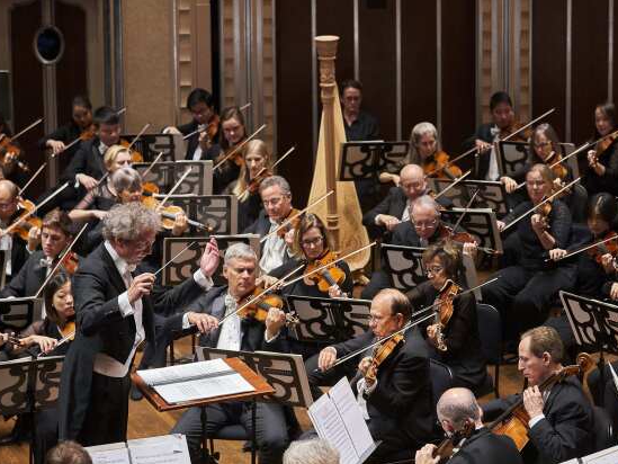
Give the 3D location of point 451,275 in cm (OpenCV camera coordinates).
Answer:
(71, 21, 1295)

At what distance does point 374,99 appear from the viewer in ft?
77.8

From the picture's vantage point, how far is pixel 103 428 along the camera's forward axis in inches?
434

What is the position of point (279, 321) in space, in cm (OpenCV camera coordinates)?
(-13, 41, 1204)

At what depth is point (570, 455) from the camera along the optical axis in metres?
10.2

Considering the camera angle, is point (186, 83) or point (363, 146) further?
point (186, 83)

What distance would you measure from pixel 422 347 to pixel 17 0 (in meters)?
12.4

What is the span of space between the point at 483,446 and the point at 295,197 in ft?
46.7

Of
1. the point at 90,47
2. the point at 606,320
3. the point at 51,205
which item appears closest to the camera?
the point at 606,320

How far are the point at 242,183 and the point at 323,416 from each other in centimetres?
745

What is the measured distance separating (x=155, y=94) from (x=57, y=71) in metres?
1.00

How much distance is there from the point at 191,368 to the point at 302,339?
240 cm

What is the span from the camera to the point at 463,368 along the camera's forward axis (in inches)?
501

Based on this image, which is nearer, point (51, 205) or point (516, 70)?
point (51, 205)

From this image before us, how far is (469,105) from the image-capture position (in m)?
24.1

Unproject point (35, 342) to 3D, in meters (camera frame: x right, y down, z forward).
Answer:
(-1.29, 0.52, 12.35)

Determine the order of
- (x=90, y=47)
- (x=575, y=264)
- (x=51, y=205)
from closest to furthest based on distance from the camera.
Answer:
(x=575, y=264), (x=51, y=205), (x=90, y=47)

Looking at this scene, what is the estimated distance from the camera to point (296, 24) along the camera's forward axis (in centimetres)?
2334

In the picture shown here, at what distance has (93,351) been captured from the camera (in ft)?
35.4

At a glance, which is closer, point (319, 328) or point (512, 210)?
point (319, 328)

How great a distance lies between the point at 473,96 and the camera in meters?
24.0

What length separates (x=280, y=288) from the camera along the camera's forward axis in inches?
524

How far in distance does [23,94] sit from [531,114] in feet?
15.2
